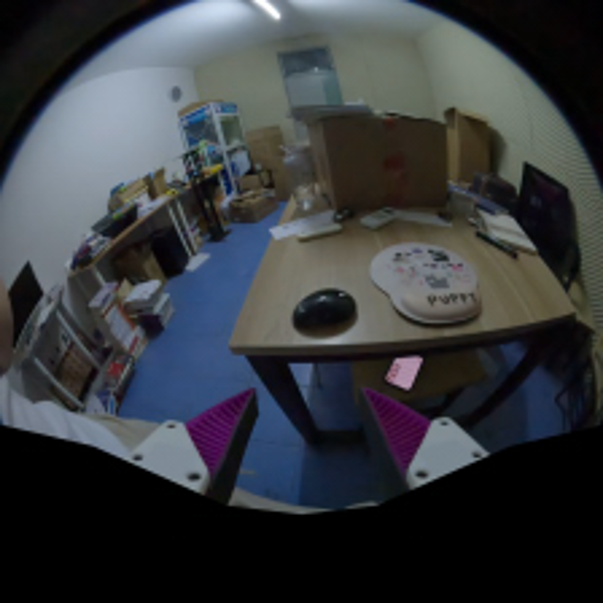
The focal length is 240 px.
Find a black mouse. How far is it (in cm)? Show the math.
Location: (327, 310)
Endpoints: (292, 319), (354, 301)
Span in the image = √((354 − 292)² + (319 − 301)²) = 65 px
True span ≈ 10.2 cm
Distance from the camera = focal length × true span ÷ span in the image = 240 × 10.2 ÷ 65 = 37.7 cm
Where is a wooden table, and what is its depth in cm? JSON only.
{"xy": [397, 332], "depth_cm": 33.3}
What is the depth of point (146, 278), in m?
1.882
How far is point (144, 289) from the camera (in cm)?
149.3
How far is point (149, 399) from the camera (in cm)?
110.5
